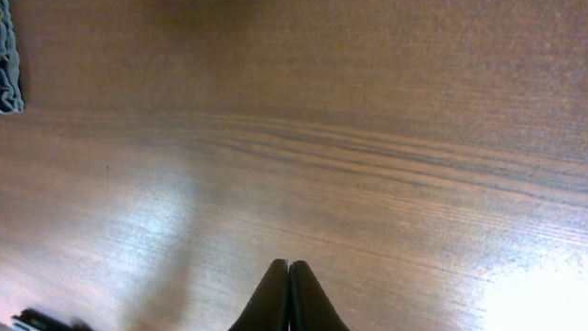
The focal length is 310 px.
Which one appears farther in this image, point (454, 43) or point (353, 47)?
point (353, 47)

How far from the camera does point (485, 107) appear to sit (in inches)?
8.66

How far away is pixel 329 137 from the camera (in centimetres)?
26.4

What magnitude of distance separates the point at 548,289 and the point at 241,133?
27.7 centimetres

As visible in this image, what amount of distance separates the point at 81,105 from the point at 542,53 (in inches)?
17.76

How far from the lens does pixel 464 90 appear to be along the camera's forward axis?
0.222 meters

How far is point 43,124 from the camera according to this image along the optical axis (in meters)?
0.395

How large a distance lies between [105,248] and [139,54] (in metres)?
0.258

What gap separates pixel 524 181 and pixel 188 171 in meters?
0.297

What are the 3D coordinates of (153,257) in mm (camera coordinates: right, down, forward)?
(-173, 113, 371)

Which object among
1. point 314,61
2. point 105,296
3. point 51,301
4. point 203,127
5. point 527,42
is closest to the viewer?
point 527,42

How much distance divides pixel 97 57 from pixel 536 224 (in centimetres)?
44.7

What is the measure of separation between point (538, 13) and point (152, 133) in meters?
0.347

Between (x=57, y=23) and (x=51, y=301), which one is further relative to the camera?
(x=51, y=301)

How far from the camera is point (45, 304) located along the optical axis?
0.482 m

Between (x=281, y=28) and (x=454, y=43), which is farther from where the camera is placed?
(x=281, y=28)

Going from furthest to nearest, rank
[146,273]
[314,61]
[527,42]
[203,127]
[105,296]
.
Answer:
[105,296]
[146,273]
[203,127]
[314,61]
[527,42]

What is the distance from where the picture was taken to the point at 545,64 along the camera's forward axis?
0.667 ft

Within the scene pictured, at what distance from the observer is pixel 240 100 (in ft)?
0.940

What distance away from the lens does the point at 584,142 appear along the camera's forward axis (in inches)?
8.05

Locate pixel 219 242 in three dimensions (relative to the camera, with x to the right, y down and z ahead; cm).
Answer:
(-8.1, 8.3, 33.0)

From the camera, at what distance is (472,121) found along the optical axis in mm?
224

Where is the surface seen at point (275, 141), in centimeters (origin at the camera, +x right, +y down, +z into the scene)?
(-1.7, -2.2, 28.2)
